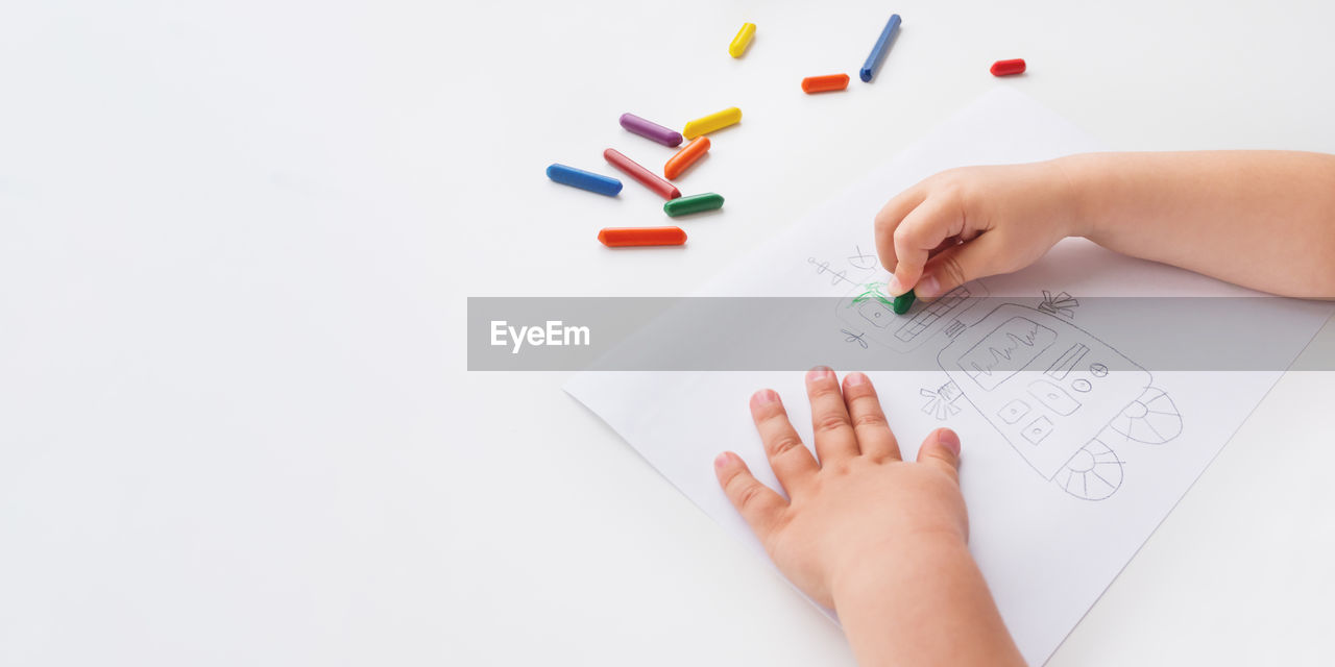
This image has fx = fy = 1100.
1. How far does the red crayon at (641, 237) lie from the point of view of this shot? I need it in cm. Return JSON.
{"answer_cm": 44.5}
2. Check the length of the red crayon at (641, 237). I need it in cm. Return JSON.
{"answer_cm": 3.5}
